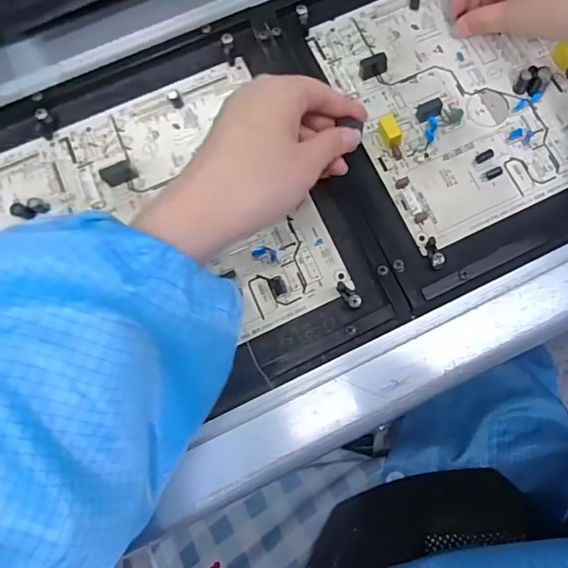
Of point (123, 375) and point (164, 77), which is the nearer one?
point (123, 375)

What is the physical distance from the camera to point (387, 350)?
0.304 metres

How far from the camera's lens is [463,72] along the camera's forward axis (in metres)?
0.342

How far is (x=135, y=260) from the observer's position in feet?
0.656

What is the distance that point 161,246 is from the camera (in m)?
0.209

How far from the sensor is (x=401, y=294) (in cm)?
30.8

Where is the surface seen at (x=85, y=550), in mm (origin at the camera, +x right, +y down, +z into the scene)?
(-74, 103, 215)

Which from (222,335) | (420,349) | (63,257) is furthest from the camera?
(420,349)

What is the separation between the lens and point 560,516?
0.403m

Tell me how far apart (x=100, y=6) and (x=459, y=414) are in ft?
1.619

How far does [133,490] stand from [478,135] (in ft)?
0.977

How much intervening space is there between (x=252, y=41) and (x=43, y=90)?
6.05 inches

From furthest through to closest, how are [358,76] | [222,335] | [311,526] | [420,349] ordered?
[311,526] > [358,76] > [420,349] > [222,335]

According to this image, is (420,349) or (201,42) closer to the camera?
(420,349)

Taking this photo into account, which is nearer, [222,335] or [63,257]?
[63,257]

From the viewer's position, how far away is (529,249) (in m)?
0.301

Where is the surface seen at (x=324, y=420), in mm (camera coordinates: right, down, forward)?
(27, 81, 300)

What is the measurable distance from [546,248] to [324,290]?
150mm

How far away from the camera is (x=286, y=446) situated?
301mm

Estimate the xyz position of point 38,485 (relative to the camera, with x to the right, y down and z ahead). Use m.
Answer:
(-0.086, 0.072, 0.201)

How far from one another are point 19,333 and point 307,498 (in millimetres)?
346

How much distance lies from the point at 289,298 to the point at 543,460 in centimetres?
30.0

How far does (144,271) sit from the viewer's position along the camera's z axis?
0.200m
